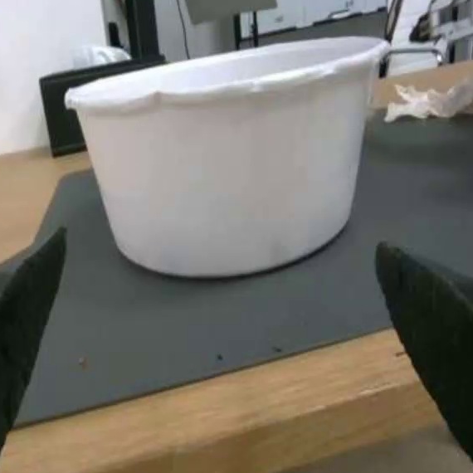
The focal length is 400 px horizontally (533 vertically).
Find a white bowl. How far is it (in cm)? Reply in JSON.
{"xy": [230, 153], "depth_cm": 21.7}
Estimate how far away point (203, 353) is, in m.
0.211
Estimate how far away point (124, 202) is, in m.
0.260
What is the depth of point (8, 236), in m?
0.394
